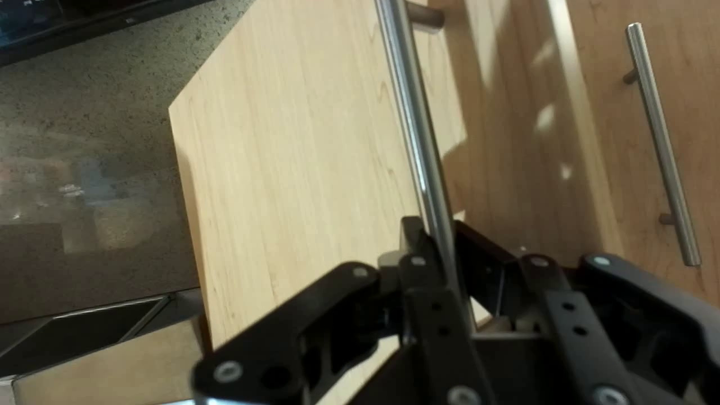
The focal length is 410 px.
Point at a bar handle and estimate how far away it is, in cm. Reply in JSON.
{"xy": [641, 75], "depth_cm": 34.0}
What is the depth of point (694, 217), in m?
0.35
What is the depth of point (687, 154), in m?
0.35
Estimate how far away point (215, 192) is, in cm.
40.5
